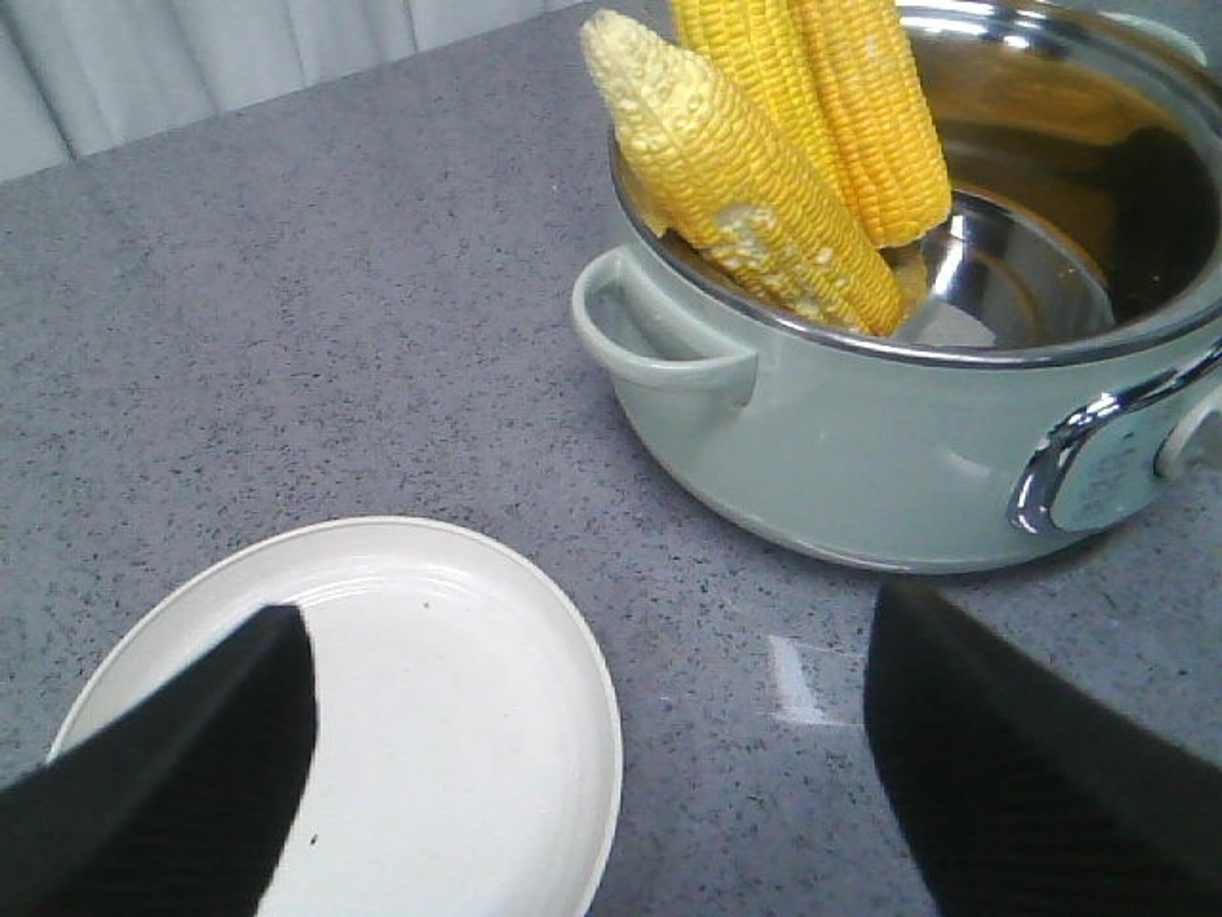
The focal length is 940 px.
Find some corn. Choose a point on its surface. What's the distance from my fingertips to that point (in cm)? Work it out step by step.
Where the fingertips would meet: pixel (592, 651), depth ≈ 12.0 cm
Corn: pixel (728, 180), depth ≈ 30.4 cm
Forward = object depth - fingertip depth = 30.4 - 12.0 = 18.4 cm
Right of the fingertips ≈ 4.4 cm
Down from the fingertips ≈ -10.5 cm
Straight-line distance = √(forward² + right² + down²) = √(18.4² + 4.4² + (-10.5)²) = 21.6 cm
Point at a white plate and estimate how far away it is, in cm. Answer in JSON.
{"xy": [461, 793], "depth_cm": 33.4}
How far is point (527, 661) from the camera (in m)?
0.359
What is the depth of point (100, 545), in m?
0.418
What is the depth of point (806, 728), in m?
0.350
